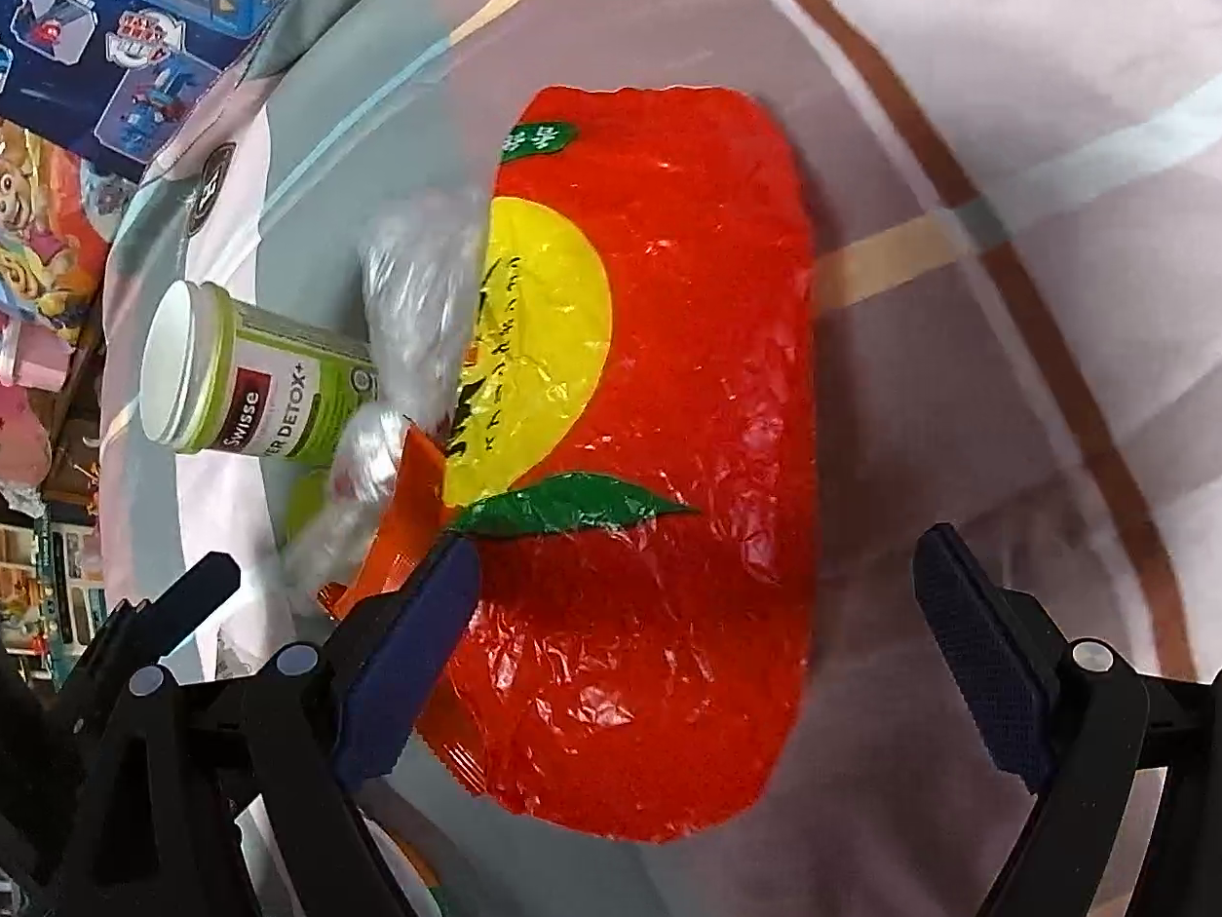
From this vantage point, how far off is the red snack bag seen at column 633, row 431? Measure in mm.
113
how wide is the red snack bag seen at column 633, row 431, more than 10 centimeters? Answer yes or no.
No
